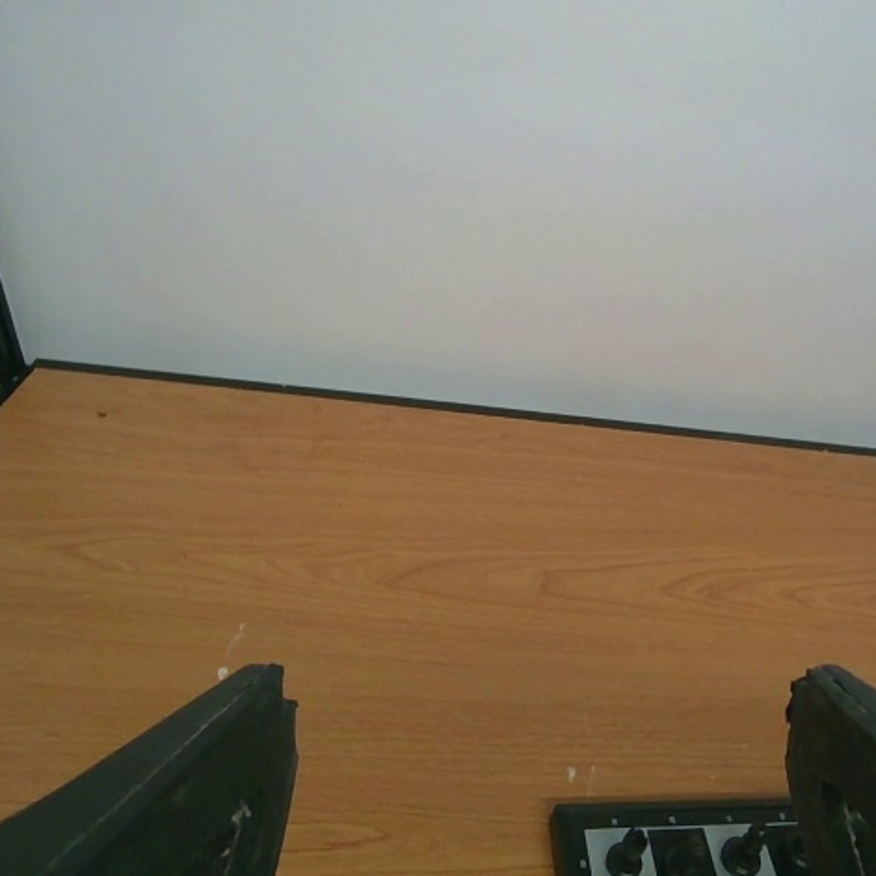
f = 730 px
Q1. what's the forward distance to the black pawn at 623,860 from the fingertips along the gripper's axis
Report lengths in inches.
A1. 6.5 inches in the pointing direction.

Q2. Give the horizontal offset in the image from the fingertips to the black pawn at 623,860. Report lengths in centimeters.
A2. 4.1 centimeters to the right to line up with the black pawn at 623,860.

